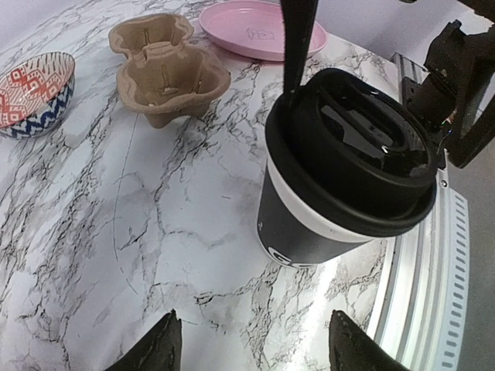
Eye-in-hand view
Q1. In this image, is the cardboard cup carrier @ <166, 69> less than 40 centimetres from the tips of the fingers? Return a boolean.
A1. true

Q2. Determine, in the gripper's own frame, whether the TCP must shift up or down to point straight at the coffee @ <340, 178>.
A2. up

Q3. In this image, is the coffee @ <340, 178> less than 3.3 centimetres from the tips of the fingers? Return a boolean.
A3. false

